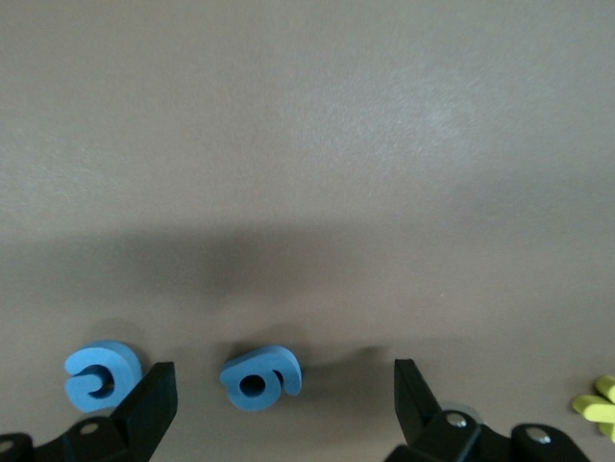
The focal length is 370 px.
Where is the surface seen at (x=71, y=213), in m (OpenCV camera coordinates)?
(-0.103, -0.008, 0.159)

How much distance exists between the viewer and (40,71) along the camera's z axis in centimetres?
15.2

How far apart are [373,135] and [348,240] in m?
0.045

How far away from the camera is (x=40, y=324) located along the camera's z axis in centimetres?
16.5

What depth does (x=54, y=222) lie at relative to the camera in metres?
0.160

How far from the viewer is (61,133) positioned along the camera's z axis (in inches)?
6.11

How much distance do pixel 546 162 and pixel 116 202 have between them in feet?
0.596

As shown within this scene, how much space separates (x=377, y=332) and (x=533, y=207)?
0.085m

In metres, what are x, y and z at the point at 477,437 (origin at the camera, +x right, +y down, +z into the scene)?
(0.044, 0.054, 0.097)

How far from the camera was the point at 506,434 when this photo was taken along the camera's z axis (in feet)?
0.546

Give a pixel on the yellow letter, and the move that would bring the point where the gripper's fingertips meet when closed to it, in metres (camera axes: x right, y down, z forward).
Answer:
(601, 404), offset (0.135, 0.013, -0.007)

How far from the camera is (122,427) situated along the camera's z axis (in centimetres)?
11.1

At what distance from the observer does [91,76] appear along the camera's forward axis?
0.499 feet

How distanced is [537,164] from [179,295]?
0.531 ft

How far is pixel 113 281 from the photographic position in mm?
162
